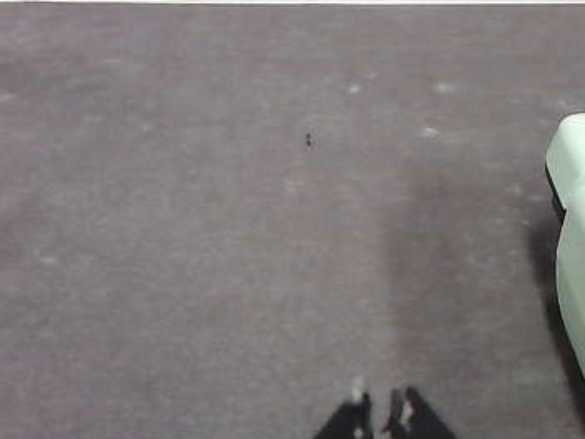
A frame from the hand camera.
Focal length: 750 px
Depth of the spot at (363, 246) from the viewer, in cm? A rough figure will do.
Approximately 36 cm.
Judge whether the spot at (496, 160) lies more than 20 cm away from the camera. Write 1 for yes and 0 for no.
1
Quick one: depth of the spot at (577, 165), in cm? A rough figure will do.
Approximately 27 cm.
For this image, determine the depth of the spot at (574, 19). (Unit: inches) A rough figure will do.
Approximately 25 in.
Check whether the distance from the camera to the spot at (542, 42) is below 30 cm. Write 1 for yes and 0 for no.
0
